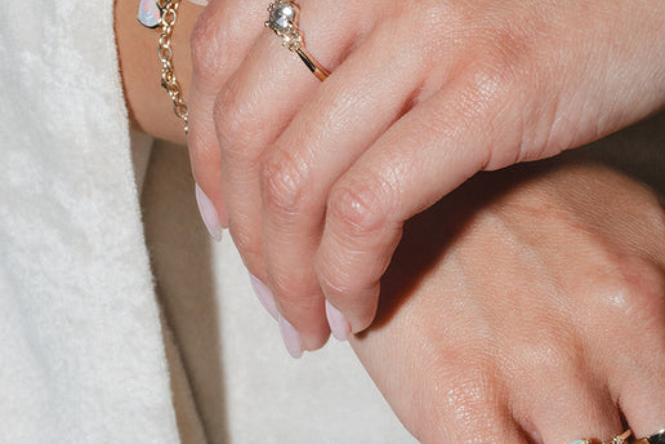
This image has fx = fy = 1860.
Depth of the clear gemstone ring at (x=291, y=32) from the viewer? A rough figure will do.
14 inches.
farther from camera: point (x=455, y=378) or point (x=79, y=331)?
Point (x=79, y=331) is the more distant one.
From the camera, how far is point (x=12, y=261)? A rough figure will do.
18 inches or so.
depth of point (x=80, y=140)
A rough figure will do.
Looks like 17 inches.
